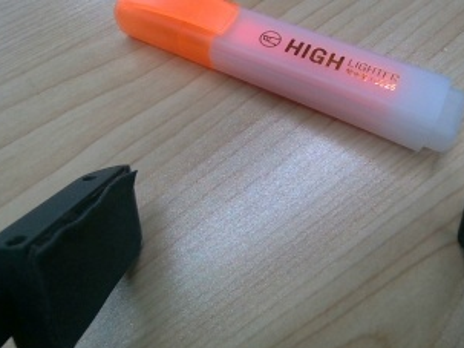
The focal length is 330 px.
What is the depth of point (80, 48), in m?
0.122
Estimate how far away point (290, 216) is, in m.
0.098
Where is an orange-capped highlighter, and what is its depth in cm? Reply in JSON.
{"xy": [291, 69], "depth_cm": 10.4}
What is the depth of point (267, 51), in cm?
10.5
